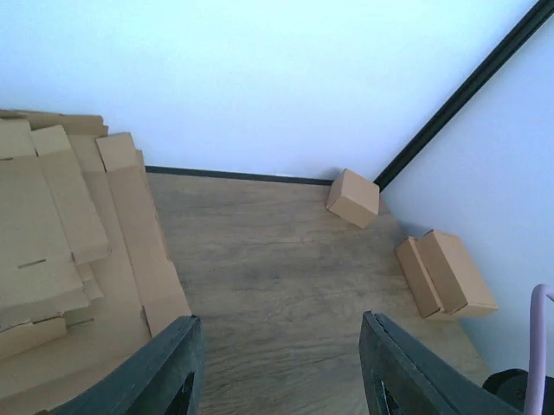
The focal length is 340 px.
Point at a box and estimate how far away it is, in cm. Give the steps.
Location: (352, 201)
Edge pixels: (331, 185), (377, 211)
Size in the image = sqrt((377 - 331)^2 + (211 - 185)^2) = 53 px
Physical size ≈ 12.9 cm
Distance from the camera = focal length * physical size / size in the image = 340 * 12.9 / 53 = 82.8 cm
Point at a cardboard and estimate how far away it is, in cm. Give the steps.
Location: (466, 297)
Edge pixels: (432, 231), (475, 315)
Size in the image = sqrt((475 - 432)^2 + (315 - 231)^2) = 94 px
Physical size ≈ 19.1 cm
Distance from the camera = focal length * physical size / size in the image = 340 * 19.1 / 94 = 69.1 cm
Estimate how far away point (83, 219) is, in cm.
48.6
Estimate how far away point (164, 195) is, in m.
0.627
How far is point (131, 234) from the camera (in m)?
0.526
